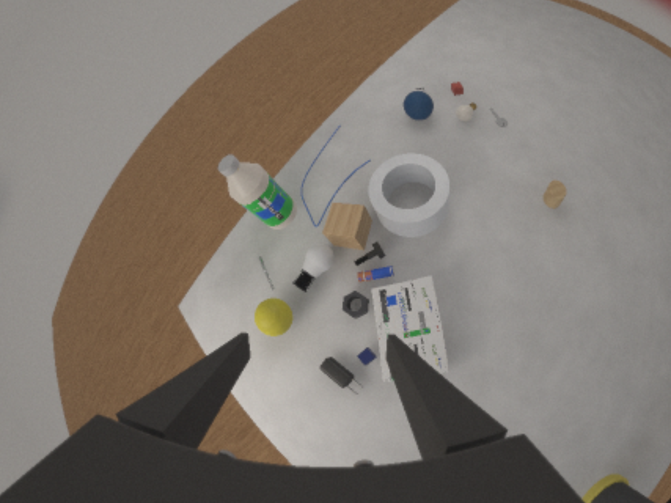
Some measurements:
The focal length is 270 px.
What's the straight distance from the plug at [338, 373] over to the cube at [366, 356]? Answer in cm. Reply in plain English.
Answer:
Just about 4.4 cm.
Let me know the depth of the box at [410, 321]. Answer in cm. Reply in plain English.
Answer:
Looks like 30.6 cm.
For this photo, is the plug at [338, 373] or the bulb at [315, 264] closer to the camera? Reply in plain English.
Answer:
Looks like the plug.
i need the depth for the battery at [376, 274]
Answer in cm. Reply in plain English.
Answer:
Around 35.8 cm.
